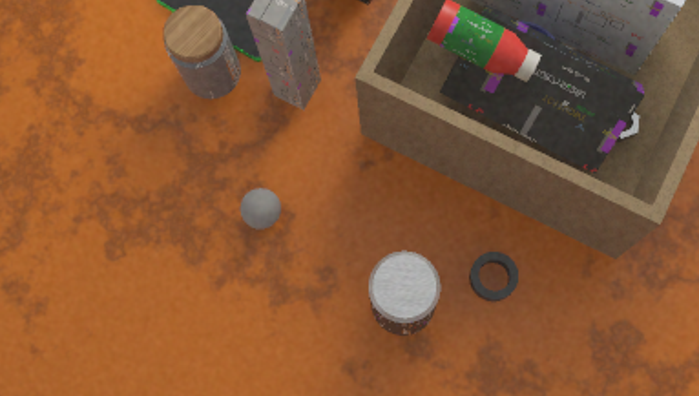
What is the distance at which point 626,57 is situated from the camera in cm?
99.0

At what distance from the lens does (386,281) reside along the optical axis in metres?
0.86

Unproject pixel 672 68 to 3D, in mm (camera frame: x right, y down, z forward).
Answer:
(355, -143, 1020)

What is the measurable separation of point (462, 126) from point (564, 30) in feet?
0.79

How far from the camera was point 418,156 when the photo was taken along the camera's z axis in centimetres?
98.7

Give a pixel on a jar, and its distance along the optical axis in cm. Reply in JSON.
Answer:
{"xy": [201, 52], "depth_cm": 92.6}

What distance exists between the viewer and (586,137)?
94.9 cm

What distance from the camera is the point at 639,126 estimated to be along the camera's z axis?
3.299 ft

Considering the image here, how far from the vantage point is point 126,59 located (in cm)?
105.5

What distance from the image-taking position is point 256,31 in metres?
0.86

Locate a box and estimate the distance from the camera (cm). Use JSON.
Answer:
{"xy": [285, 42], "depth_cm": 85.0}

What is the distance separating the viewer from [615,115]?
3.063ft

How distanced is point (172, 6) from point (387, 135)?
29.8 centimetres

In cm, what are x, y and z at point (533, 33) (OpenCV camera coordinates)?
(18.7, -16.7, 93.9)
